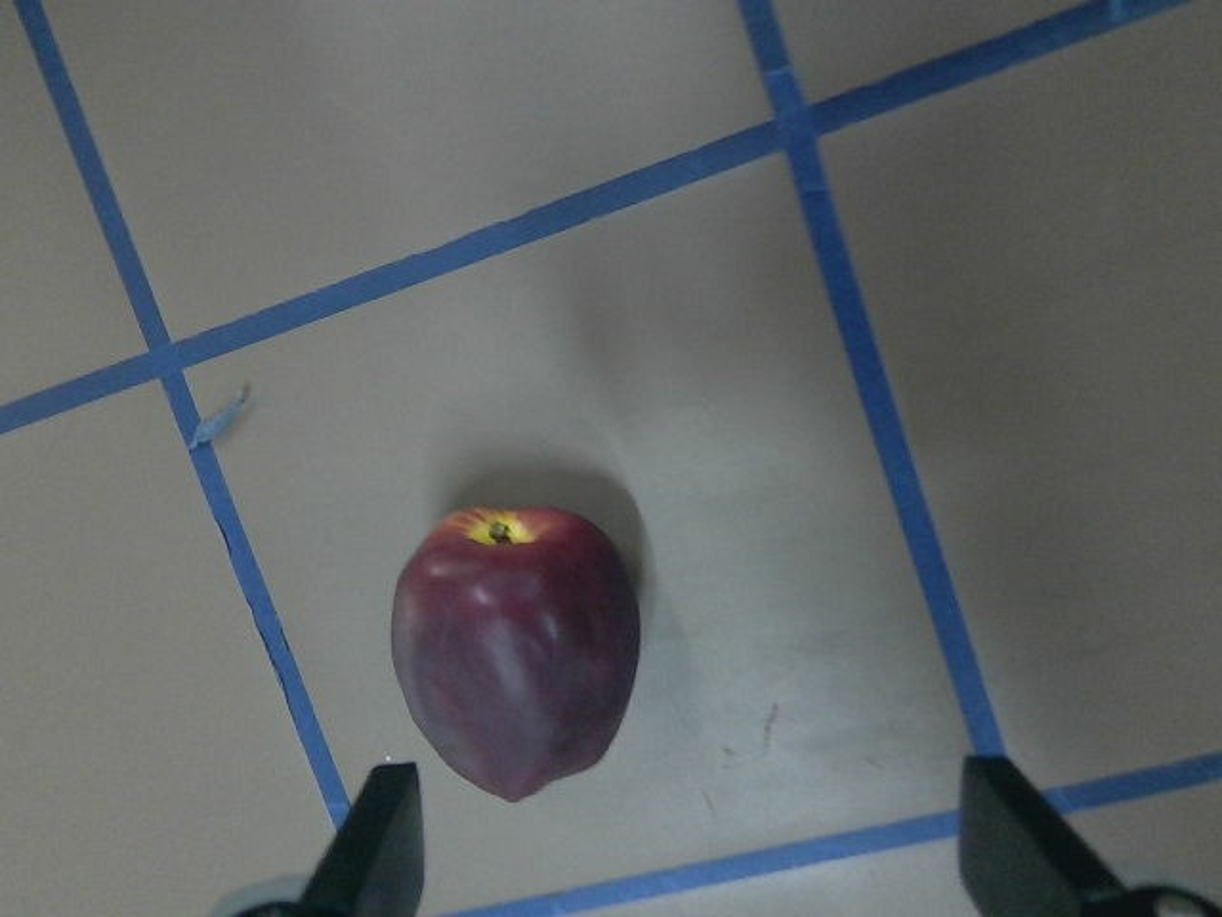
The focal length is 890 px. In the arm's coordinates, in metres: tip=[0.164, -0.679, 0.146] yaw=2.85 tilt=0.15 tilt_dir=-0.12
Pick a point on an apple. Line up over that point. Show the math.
Apple: pixel (516, 621)
Spot straight below the gripper: (718, 571)
Gap right in the image ≈ -0.054 m
Gap up in the image ≈ 0.002 m
Image right, in the arm's axes = (cos(yaw), sin(yaw)) = (cos(2.85), sin(2.85)) = (-0.958, 0.287)
Image up, in the arm's axes = (-sin(yaw), cos(yaw)) = (-0.287, -0.958)
Move = gap right × image right + gap up × image up = -0.054 × (-0.958, 0.287) + 0.002 × (-0.287, -0.958) = (0.051, -0.017) m
New position = tip + move = (0.164, -0.679) + (0.051, -0.017) = (0.215, -0.696) m
Length of the move = √(0.051² + (-0.017)²) = 0.054 m
Lined up before the move (within 0.02 m)? 0.054 ≥ 0.02, so no
